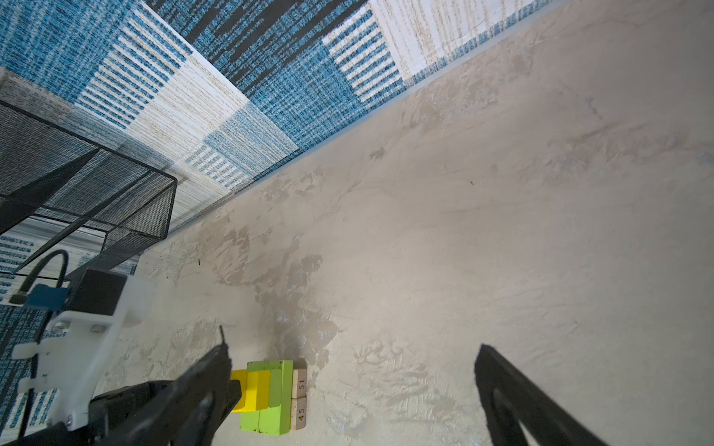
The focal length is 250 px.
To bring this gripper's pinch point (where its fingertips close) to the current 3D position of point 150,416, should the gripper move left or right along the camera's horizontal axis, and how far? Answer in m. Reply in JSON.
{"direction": "left", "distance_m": 0.050}

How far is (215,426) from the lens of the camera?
85 mm

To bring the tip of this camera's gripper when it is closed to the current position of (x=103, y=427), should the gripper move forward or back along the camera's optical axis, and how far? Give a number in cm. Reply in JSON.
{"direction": "forward", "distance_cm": 4.8}

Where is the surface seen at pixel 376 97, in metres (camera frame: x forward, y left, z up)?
(0.399, -0.038, 0.181)

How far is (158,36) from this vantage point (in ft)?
1.026

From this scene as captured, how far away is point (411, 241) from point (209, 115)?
1.217ft

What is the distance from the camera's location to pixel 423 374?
0.716 ft

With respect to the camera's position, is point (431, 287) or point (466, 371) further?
point (431, 287)

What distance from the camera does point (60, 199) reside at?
0.514 metres

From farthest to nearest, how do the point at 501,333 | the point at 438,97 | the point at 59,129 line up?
the point at 59,129 > the point at 438,97 > the point at 501,333

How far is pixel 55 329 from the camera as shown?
6.44 inches

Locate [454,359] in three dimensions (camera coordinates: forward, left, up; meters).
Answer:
(0.209, -0.085, -0.109)

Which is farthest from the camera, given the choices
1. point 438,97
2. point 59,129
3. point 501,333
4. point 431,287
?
point 59,129

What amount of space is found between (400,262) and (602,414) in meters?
0.169

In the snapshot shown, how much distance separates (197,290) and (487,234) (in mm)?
487

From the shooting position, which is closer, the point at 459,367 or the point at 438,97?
the point at 459,367

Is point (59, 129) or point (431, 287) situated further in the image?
point (59, 129)

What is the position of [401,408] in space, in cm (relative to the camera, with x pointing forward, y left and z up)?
(21.7, -4.2, -15.3)

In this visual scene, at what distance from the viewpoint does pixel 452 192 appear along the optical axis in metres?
0.264

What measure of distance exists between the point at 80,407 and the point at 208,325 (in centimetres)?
26.4

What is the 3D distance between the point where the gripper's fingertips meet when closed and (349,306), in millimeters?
190

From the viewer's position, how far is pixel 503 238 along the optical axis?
0.222 m

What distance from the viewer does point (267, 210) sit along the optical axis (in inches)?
17.16

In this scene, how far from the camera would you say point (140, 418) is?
0.062 metres

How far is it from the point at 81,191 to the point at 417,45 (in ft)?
2.201

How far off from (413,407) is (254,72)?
16.47 inches

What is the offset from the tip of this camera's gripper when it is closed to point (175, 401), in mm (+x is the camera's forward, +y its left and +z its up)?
(-27, 47, 5)
